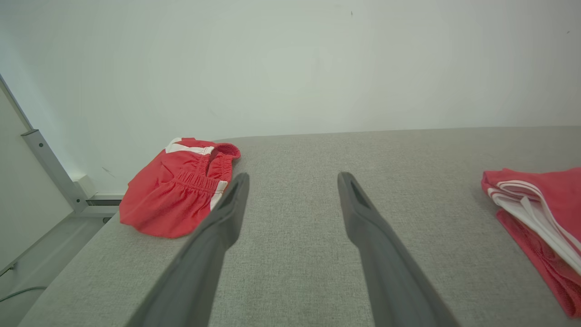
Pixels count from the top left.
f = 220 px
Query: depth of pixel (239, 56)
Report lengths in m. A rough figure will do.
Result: 0.60 m
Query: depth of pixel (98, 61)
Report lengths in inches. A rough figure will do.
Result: 24 in
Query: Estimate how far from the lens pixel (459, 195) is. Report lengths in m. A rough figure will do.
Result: 0.27 m
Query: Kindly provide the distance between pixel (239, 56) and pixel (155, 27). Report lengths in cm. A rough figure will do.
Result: 24 cm
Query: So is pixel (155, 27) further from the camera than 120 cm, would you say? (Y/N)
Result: N
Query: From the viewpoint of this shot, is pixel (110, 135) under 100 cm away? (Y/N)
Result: Y
